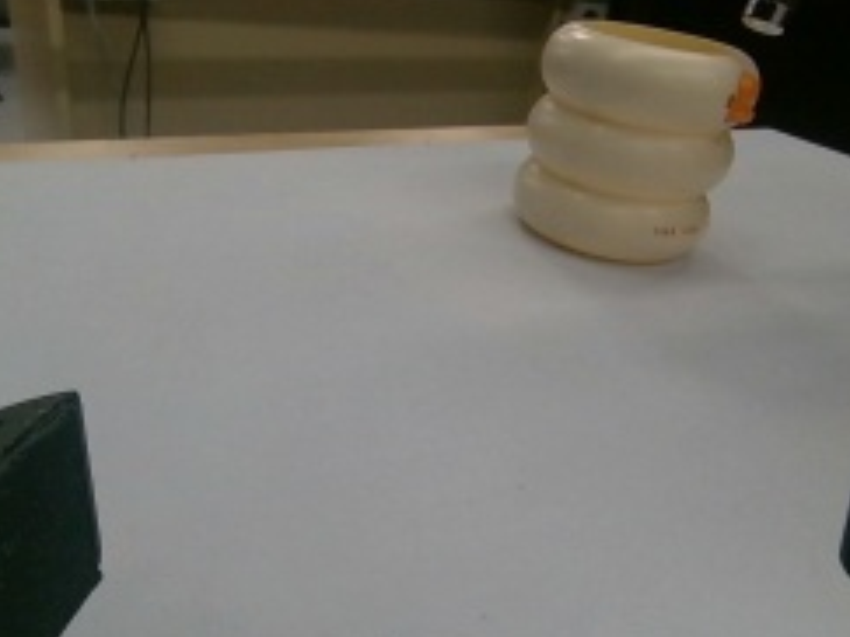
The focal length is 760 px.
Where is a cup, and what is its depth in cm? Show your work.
Pixel: (631, 152)
Edges: (528, 121), (730, 164)
Size in the image = √((730 - 528)² + (164 - 121)²) = 207 px
Physical size ≈ 9.8 cm
Distance = focal length · physical size / size in the image = 760 · 9.8 / 207 = 36.0 cm
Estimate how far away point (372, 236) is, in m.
0.373
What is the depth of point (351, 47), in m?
1.601
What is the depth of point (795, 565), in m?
0.213
